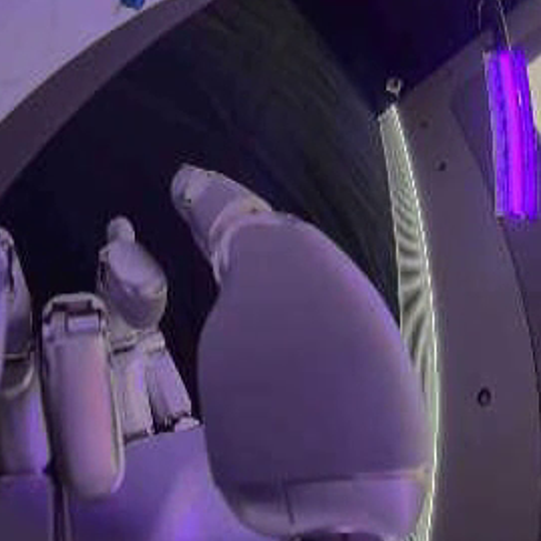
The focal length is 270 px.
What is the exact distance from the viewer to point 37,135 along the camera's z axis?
216mm

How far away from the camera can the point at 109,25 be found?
21.7 centimetres

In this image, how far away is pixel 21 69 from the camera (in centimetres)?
12.6

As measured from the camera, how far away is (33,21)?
0.109m

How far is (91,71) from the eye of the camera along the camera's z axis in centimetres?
26.2

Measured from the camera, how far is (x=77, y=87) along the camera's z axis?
251 millimetres

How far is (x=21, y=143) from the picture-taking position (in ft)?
0.626

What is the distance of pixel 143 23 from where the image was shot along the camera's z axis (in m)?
0.316
